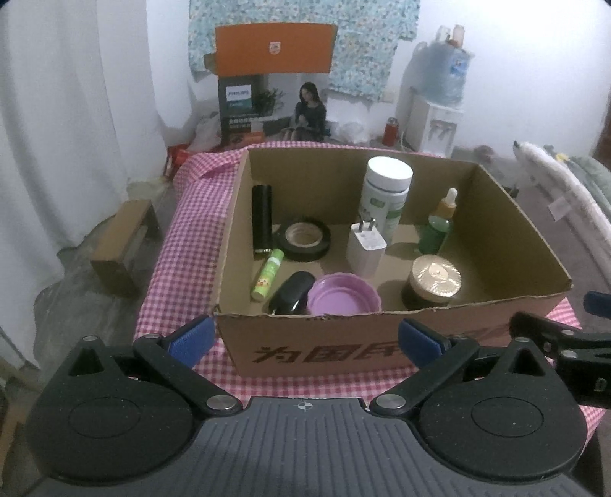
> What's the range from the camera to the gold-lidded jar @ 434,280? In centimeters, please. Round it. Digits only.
26
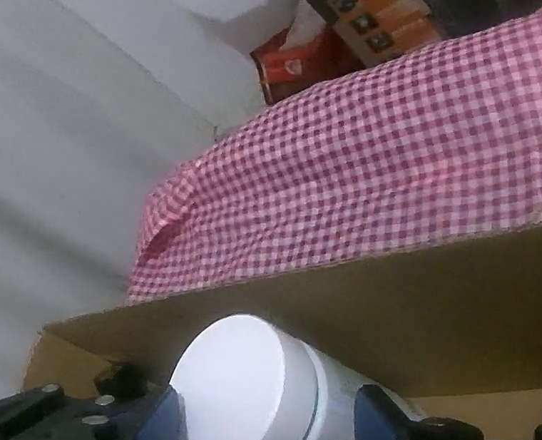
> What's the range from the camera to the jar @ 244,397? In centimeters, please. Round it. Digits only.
13
